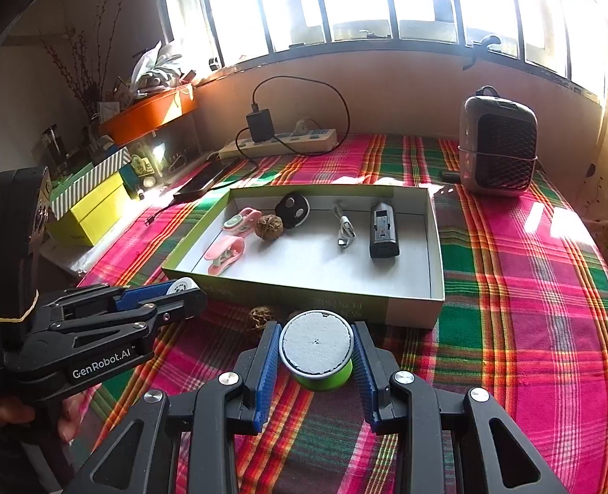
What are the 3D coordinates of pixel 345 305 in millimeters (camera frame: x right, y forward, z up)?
(28, 167, -39)

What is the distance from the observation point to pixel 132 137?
1.502 feet

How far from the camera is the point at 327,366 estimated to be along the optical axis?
0.098 meters

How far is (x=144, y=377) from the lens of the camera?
6.64 inches

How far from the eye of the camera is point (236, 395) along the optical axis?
0.071 metres

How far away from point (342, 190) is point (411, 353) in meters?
0.182

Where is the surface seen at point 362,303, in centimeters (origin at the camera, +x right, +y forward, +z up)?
(3.8, 16.1, -3.6)

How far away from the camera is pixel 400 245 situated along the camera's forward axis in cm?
23.1

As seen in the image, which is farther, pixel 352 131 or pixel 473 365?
pixel 352 131

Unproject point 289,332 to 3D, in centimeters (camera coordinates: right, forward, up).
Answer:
(-0.7, 11.1, -3.9)

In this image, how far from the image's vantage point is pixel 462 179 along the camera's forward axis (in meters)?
0.283

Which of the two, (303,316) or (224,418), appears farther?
(303,316)

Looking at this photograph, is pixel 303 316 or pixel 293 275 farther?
pixel 293 275

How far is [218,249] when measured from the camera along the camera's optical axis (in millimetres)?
237

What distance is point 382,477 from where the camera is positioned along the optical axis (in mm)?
95

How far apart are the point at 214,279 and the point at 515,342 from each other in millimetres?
240

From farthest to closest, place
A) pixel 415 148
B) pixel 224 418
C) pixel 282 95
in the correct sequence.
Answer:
pixel 282 95
pixel 415 148
pixel 224 418

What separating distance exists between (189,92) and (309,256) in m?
0.563

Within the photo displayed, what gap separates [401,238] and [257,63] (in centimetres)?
52.9

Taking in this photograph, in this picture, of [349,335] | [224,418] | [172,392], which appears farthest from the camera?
[172,392]

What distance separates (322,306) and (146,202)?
19.11 inches

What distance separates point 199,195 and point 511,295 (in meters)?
0.443

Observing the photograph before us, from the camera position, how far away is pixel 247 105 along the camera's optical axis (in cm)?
55.6
